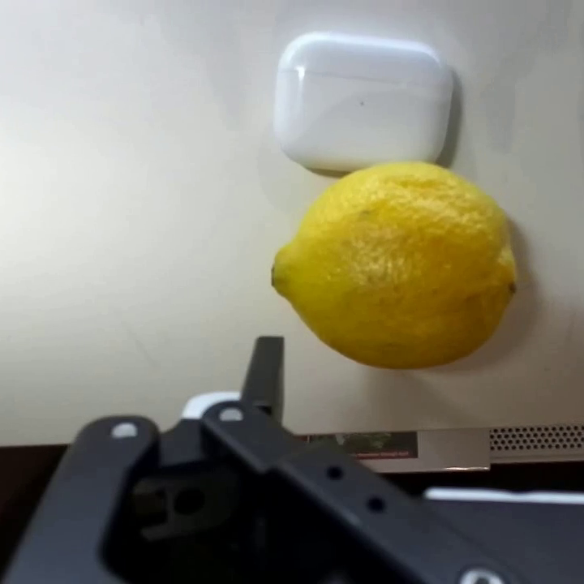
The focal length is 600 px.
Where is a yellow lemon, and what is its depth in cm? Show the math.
Pixel: (395, 264)
Endpoints: (314, 203), (493, 330)
Size in pixels = √((493 − 314)² + (330 − 203)²) = 219 px
Real size ≈ 6.7 cm
Distance from the camera = focal length × real size / size in pixels = 600 × 6.7 / 219 = 18.4 cm
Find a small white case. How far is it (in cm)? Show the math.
Pixel: (362, 90)
Endpoints: (275, 95), (448, 114)
Size in pixels = √((448 − 275)² + (114 − 95)²) = 174 px
Real size ≈ 5.9 cm
Distance from the camera = focal length × real size / size in pixels = 600 × 5.9 / 174 = 20.3 cm
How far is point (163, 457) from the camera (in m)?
0.108
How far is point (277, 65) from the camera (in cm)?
21.3
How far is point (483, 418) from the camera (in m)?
0.239
